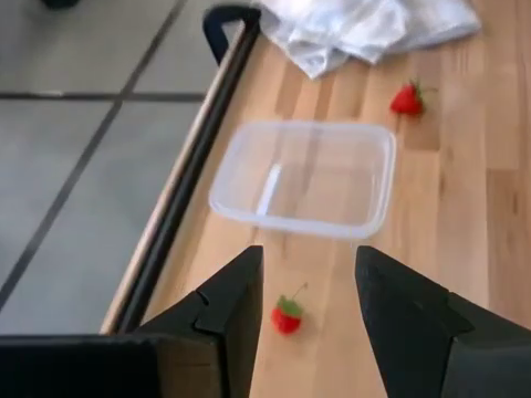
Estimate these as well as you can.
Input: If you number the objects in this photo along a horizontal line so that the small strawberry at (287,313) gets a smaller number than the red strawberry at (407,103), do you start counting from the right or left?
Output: Left.
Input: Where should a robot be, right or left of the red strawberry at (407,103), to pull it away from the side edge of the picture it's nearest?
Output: Left.
